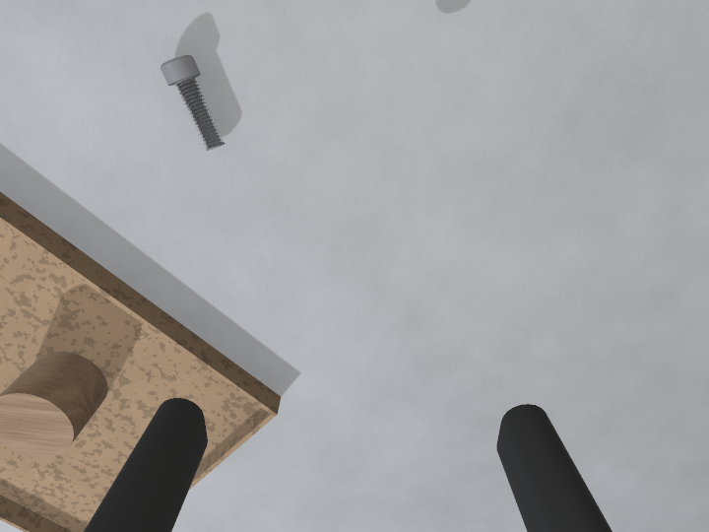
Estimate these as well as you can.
The cylinder @ 50,404 lies at roughly 7.3 inches from the camera.
The camera's distance to the bolt @ 187,85 comes out to 6.3 inches.
Point 70,458 lies at roughly 9.4 inches from the camera.
Point 225,490 sits deeper in the scene than point 338,291, by 2.0 inches.
Measured in 3D, the distance from the cylinder @ 50,404 to the bolt @ 187,85 is 5.7 inches.
As the crow flies, point 338,291 to point 160,283 is 3.2 inches.
